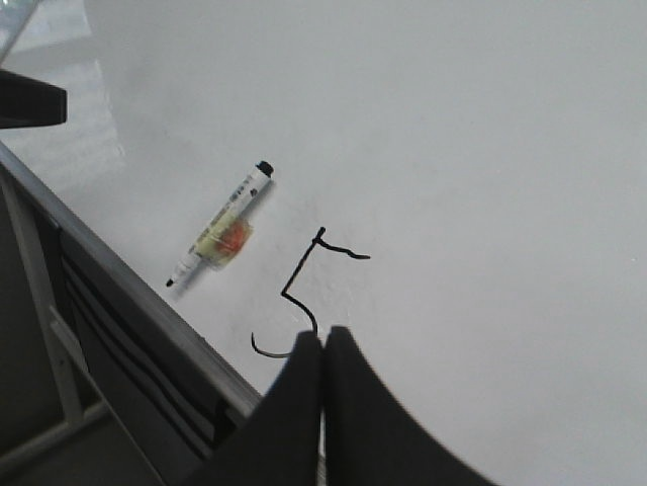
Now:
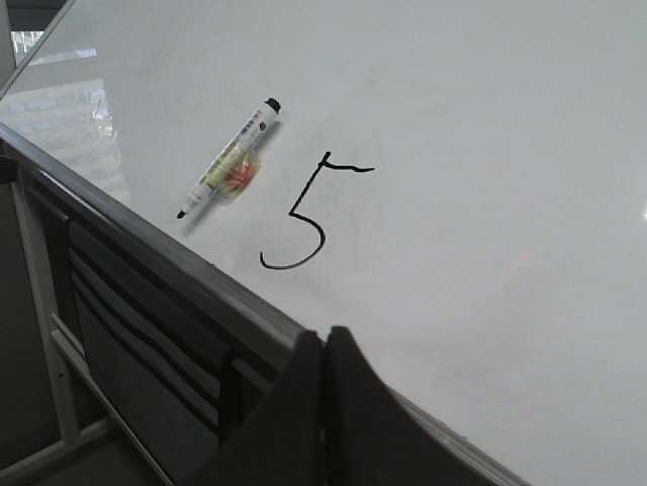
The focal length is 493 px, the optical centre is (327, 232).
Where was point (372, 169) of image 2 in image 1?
[368, 257]
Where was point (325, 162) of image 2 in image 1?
[319, 239]
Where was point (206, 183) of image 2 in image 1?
[195, 253]
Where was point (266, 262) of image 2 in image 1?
[257, 346]
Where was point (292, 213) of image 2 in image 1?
[284, 293]
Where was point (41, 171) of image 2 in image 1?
[27, 191]
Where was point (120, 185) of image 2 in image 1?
[108, 227]
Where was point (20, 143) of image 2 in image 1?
[5, 158]
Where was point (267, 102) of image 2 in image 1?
[258, 166]
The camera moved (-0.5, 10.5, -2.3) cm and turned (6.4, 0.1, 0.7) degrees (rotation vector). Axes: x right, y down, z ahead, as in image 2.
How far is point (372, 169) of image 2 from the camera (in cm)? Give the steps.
Match in image 1: (368, 257)
Lens distortion: small
With the camera's turn undone = (368, 257) rotated by (-6.4, -0.1, -0.7) degrees = (368, 312)
Disparity in y = 312 - 169 = 143 px
Pixels from centre = 312 - 232 = 80 px
Depth = (focal length × move down - pixels from centre × move ahead) / disparity = (493 × 10.5 - 80 × (-2.3)) / 143 = (5176.5 - (-184)) / 143 = 5360.5 / 143 = 37.5 cm
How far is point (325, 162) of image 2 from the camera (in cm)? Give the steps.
Match in image 1: (319, 239)
Lens distortion: small
With the camera's turn undone = (319, 239) rotated by (-6.4, -0.1, -0.7) degrees = (318, 295)
Disparity in y = 295 - 162 = 133 px
Pixels from centre = 295 - 232 = 63 px
Depth = (focal length × move down - pixels from centre × move ahead) / disparity = (493 × 10.5 - 63 × (-2.3)) / 133 = (5176.5 - (-144.9)) / 133 = 5321.4 / 133 = 40.0 cm
